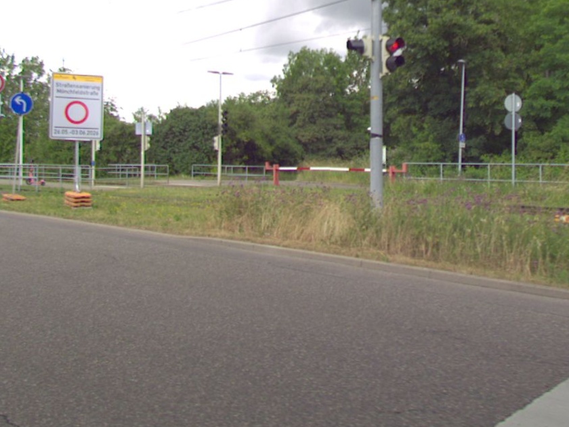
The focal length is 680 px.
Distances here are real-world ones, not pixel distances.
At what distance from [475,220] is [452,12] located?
928 inches

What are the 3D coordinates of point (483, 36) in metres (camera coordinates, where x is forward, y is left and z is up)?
(29.92, -9.13, 7.84)

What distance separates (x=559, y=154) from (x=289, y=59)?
45.2 meters

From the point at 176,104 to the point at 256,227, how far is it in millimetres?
39113

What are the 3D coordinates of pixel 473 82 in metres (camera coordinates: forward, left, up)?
(31.85, -9.13, 6.15)

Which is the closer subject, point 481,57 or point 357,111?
point 481,57

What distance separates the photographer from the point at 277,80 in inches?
2774

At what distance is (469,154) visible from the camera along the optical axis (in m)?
33.1

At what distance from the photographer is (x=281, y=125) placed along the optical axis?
5433 centimetres

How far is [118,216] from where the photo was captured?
14414 millimetres

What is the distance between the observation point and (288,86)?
6540cm

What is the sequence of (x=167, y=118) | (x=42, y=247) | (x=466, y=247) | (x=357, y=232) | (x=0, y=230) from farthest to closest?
(x=167, y=118), (x=0, y=230), (x=42, y=247), (x=357, y=232), (x=466, y=247)

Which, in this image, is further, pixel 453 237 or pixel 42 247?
pixel 42 247

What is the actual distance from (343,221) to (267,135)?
40.2 meters

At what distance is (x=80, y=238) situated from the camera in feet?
36.9

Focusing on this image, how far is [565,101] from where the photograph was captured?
1174 inches

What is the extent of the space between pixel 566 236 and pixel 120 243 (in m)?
6.50

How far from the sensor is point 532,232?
7.98m

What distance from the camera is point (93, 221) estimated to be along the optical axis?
13432 millimetres

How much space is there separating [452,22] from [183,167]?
2382cm

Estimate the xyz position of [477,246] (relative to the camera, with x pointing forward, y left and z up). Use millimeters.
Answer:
(8364, -2392, -391)

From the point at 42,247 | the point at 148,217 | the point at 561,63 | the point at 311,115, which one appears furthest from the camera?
the point at 311,115

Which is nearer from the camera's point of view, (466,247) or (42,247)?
(466,247)
